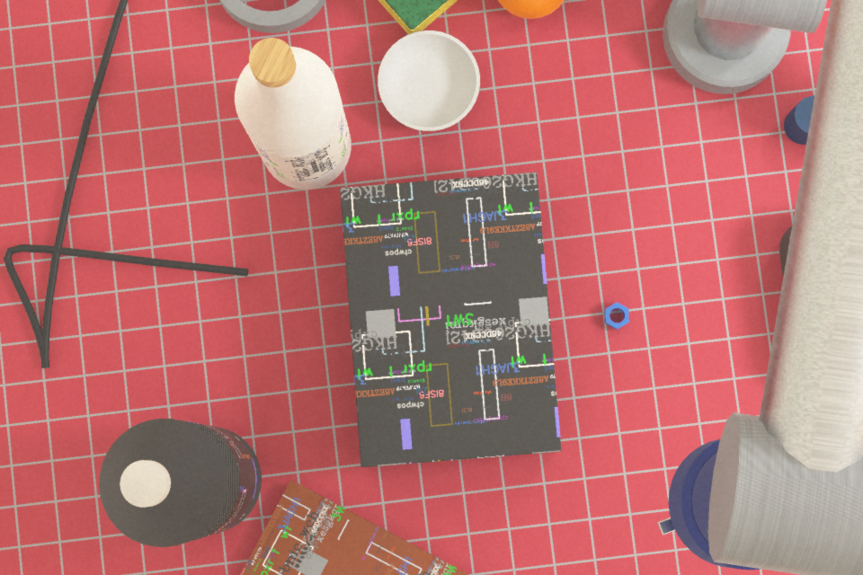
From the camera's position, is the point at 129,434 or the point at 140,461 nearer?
the point at 140,461

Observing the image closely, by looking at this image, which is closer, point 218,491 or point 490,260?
point 218,491

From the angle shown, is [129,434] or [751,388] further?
[751,388]

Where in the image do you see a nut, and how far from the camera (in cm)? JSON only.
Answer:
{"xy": [622, 310], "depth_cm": 140.4}

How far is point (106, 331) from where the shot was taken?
1.412 m

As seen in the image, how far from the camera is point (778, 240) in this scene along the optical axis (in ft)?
4.654

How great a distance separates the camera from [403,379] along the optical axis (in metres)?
1.342

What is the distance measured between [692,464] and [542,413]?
31.8 cm

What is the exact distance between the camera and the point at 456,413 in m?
1.339

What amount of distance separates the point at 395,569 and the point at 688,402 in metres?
0.277

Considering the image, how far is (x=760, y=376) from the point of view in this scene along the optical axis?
4.615 feet

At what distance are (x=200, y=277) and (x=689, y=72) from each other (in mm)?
439

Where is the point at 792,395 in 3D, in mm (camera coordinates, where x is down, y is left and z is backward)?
(54, -181, -854)

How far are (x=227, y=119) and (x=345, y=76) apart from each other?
0.105m

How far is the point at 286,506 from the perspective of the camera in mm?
1386

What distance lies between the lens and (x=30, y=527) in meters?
1.395

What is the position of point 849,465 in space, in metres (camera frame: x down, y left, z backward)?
(0.090, -0.210, -0.856)

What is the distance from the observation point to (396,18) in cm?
142.6
